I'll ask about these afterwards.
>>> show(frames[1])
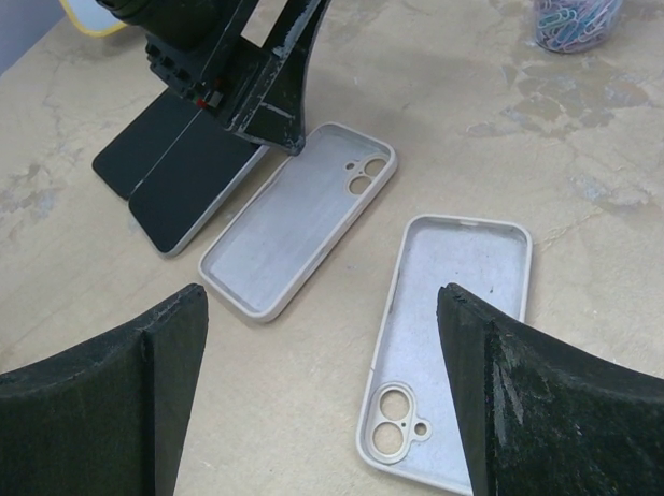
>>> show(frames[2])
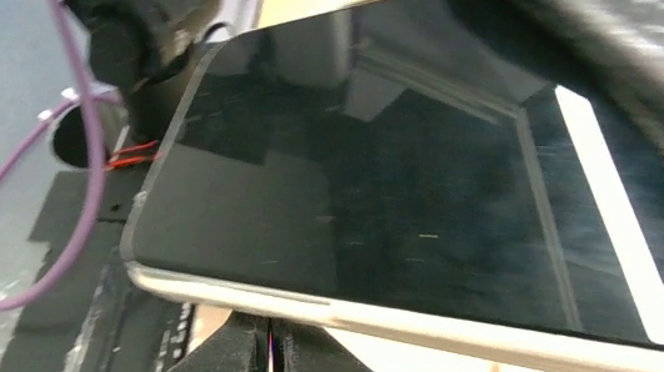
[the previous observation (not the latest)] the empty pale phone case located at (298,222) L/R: left
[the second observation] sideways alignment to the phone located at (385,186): right: 0.021 m
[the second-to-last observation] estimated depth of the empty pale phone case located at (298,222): 0.326 m
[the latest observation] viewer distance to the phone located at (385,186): 0.094 m
